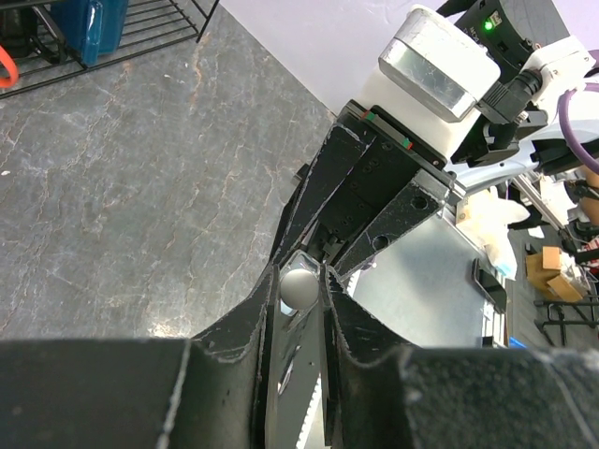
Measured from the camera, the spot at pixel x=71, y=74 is 470mm away.
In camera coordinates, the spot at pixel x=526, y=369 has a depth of 33mm.
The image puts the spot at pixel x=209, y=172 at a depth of 551mm.
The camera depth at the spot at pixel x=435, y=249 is 842mm.
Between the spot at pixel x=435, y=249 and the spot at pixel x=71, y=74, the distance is 752mm.
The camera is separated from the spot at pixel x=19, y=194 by 397mm.
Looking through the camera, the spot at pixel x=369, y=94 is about 190mm away.
